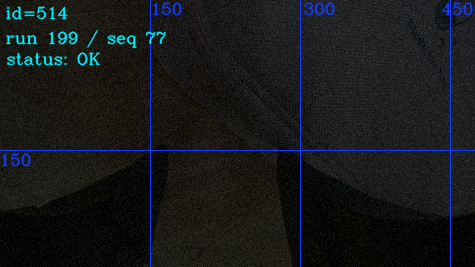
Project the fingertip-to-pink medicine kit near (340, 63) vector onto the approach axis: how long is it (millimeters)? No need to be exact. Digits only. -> 27
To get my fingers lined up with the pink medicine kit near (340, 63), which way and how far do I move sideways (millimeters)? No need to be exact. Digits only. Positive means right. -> 60
